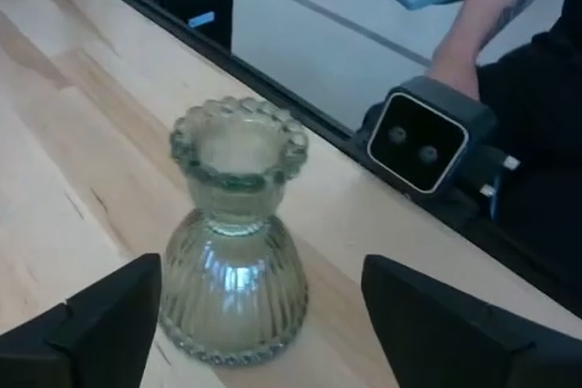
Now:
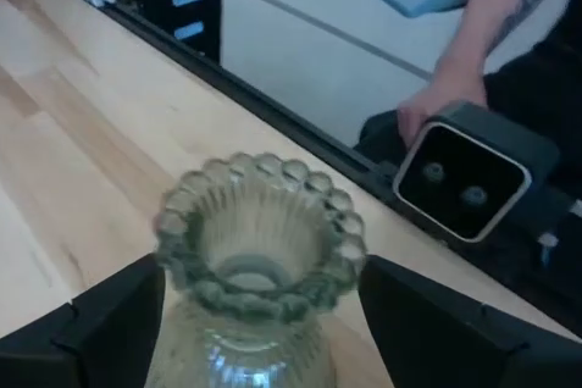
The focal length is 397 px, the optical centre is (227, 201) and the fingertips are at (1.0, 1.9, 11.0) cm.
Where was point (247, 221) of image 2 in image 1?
[232, 143]
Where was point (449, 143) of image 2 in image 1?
[409, 110]
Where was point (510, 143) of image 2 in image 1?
[454, 107]
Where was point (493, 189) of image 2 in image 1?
[442, 148]
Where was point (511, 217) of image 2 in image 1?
[458, 171]
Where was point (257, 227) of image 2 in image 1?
[239, 147]
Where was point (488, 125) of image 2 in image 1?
[437, 93]
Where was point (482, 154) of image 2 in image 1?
[432, 117]
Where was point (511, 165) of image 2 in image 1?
[454, 126]
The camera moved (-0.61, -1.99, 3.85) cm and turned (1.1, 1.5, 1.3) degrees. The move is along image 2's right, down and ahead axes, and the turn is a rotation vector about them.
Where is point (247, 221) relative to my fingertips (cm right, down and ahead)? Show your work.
In image 1: (232, 143)
Lens distortion: small
Corrected for the turn = (232, 143) rotated by (-1.1, -1.5, -1.3) degrees = (220, 151)
Parallax in y = 151 − 221 = -70 px
Pixels from centre = 151 − 201 = -50 px
Depth = (focal length × move down − pixels from centre × move ahead) / parallax = (397 × (-1.99) − (-50) × 3.85) / (-70) = (-790.03 − (-192.5)) / (-70) = -597.53 / (-70) = 8.5 cm
Right of the camera = (x − centre x) × depth / focal length = (247 − 227) × 8.5 / 397 = 0.4 cm
Down from the camera = (y − centre y) × depth / focal length = (221 − 201) × 8.5 / 397 = 0.4 cm
From the fingertips = (right, down, depth) − fingertips = (0.4, 0.4, 8.5) − (1.0, 1.9, 11.0) = (-0.6, -1.5, -2.5) cm
Is that point where the fingertips would close? no
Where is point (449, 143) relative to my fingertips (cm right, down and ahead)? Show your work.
In image 1: (409, 110)
Lens distortion: small
Corrected for the turn = (409, 110) rotated by (-1.1, -1.5, -1.3) degrees = (394, 115)
Parallax in x = 394 − 449 = -55 px
Pixels from centre = 394 − 227 = 167 px
Depth = (focal length × move right − pixels from centre × move ahead) / parallax = (397 × (-0.61) − 167 × 3.85) / (-55) = (-242.17 − 642.95) / (-55) = -885.12 / (-55) = 16.1 cm
Right of the camera = (x − centre x) × depth / focal length = (449 − 227) × 16.1 / 397 = 9.0 cm
Down from the camera = (y − centre y) × depth / focal length = (143 − 201) × 16.1 / 397 = -2.4 cm
From the fingertips = (right, down, depth) − fingertips = (9.0, -2.4, 16.1) − (1.0, 1.9, 11.0) = (8.0, -4.3, 5.1) cm
Is that point where the fingertips would close? no
